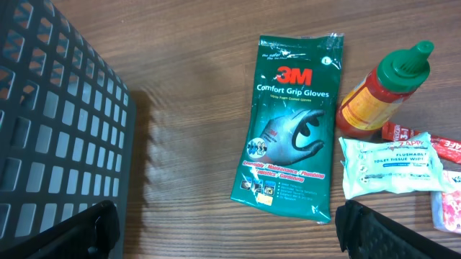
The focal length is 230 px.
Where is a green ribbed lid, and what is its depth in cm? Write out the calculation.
Location: (404, 68)
Edges: (401, 50), (416, 87)
Size in pixels = sqrt((416 - 401)^2 + (87 - 50)^2) = 40 px
Actual size: about 3.7 cm
Distance = focal length * actual size / size in pixels = 230 * 3.7 / 40 = 21.3 cm
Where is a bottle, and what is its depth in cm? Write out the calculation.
Location: (392, 81)
Edges: (371, 71), (402, 102)
Size in pixels = sqrt((402 - 371)^2 + (102 - 71)^2) = 44 px
Actual size: about 4.5 cm
Distance = focal length * actual size / size in pixels = 230 * 4.5 / 44 = 23.5 cm
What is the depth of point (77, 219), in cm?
7.4
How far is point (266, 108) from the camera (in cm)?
37.2
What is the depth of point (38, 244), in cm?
6.0
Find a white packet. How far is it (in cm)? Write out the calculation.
Location: (397, 167)
Edges: (395, 142), (399, 193)
Size in pixels = sqrt((399 - 395)^2 + (193 - 142)^2) = 51 px
Actual size: about 6.6 cm
Distance = focal length * actual size / size in pixels = 230 * 6.6 / 51 = 29.8 cm
